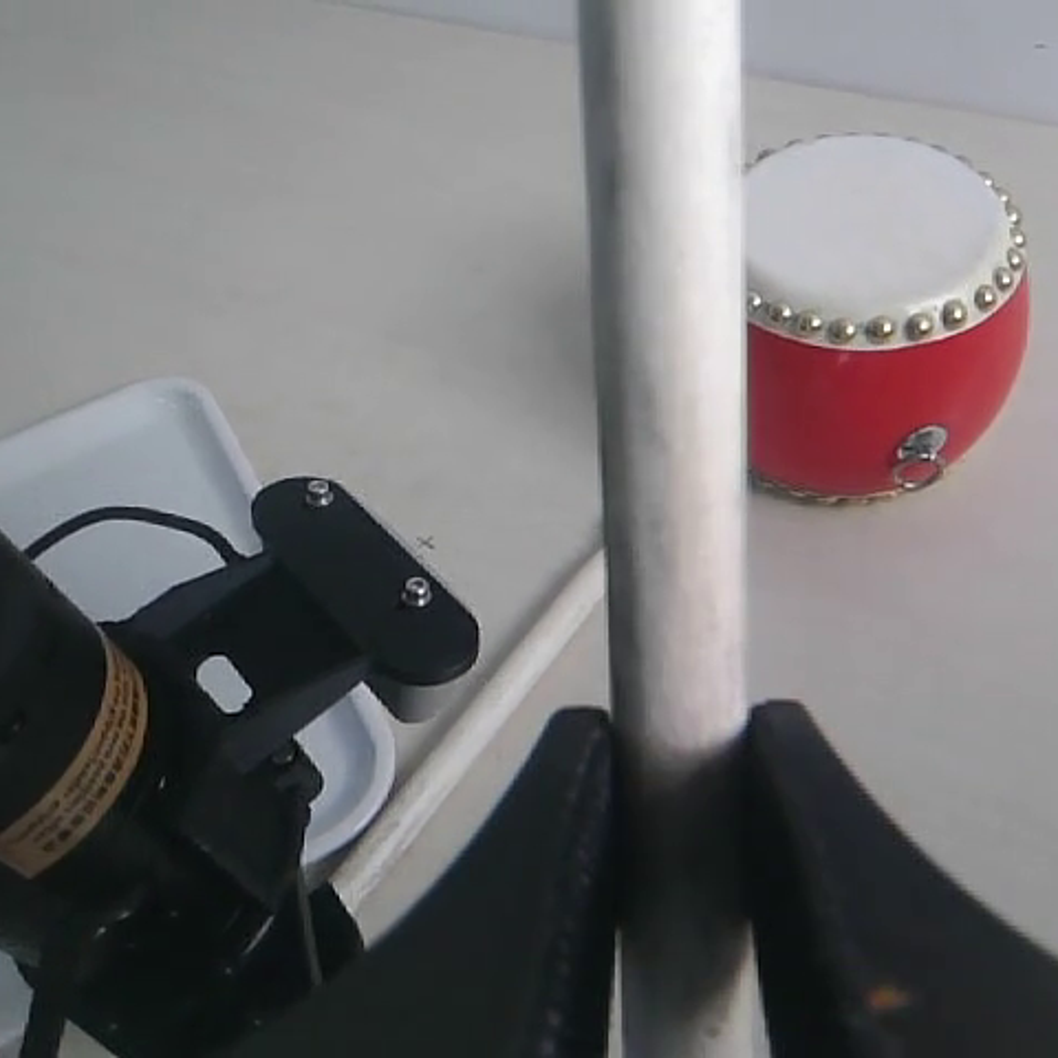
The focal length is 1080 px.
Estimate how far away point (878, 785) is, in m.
0.38
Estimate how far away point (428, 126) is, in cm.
65.1
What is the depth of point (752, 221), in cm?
40.7
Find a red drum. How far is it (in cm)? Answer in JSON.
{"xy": [887, 252], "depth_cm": 39.3}
